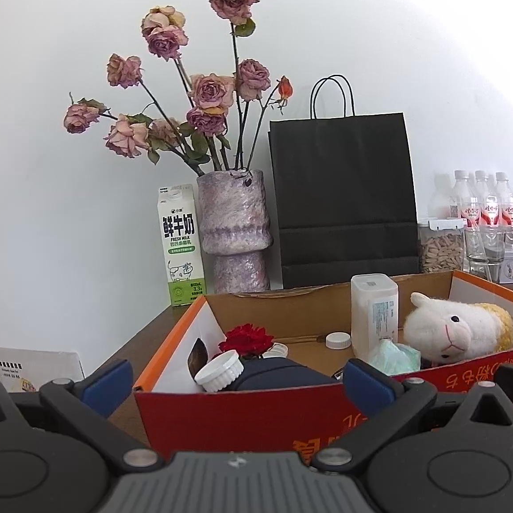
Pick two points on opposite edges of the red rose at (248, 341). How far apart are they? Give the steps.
Actual size: about 4.6 cm
Edges: (225, 334), (271, 348)
Apparent size = sqrt((271 - 225)^2 + (348 - 334)^2) = 48 px
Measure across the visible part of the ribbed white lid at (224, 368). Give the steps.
Actual size: about 3.7 cm
Edges: (202, 387), (238, 358)
Apparent size = sqrt((238 - 202)^2 + (387 - 358)^2) = 46 px
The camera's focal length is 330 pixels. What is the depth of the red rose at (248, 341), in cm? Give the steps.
Distance from the camera = focal length * actual size / apparent size = 330 * 4.6 / 48 = 31.6 cm
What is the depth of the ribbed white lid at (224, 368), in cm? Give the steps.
Distance from the camera = focal length * actual size / apparent size = 330 * 3.7 / 46 = 26.5 cm
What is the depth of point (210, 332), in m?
0.36
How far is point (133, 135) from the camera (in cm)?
46.6
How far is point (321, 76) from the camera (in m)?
0.60
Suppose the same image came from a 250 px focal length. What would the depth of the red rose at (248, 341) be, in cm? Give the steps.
Distance from the camera = focal length * actual size / apparent size = 250 * 4.6 / 48 = 24.0 cm
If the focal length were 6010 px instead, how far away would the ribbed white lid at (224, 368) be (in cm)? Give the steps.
Distance from the camera = focal length * actual size / apparent size = 6010 * 3.7 / 46 = 483.4 cm
